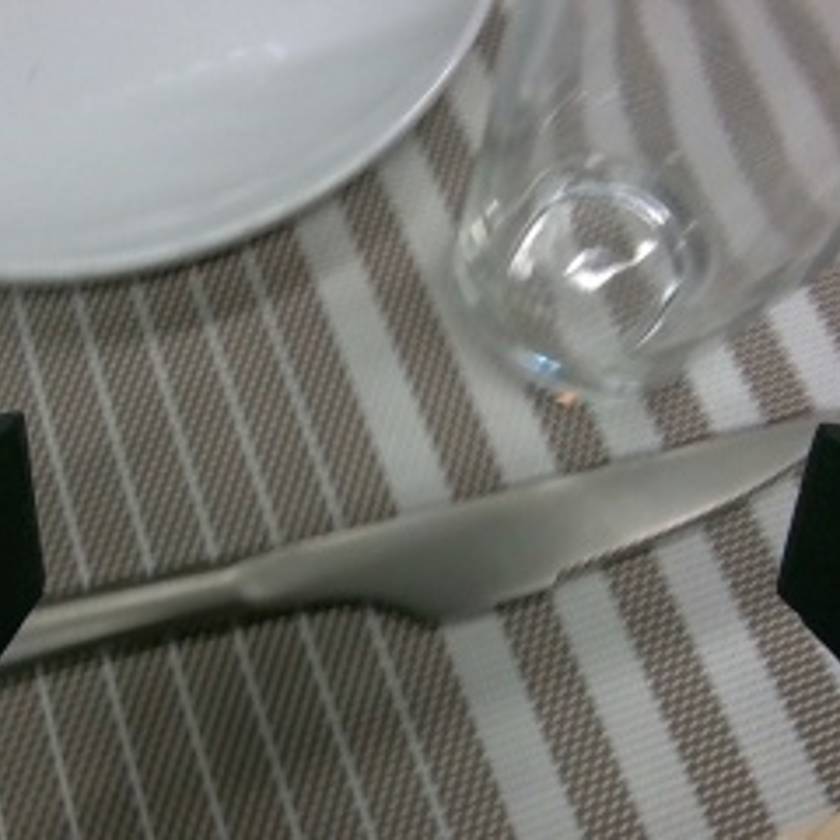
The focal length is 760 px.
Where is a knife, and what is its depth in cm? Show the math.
Position in the image: (435, 565)
Opposite edges: (419, 514), (446, 622)
Span in the image = √((446 - 419)² + (622 - 514)²) = 111 px
True span ≈ 2.2 cm
Depth = focal length · true span / span in the image = 760 · 2.2 / 111 = 15.1 cm
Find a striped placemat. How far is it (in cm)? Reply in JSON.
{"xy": [264, 400], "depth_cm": 16.1}
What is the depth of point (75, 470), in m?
0.157
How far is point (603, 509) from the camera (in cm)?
14.9
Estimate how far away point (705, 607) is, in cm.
14.9
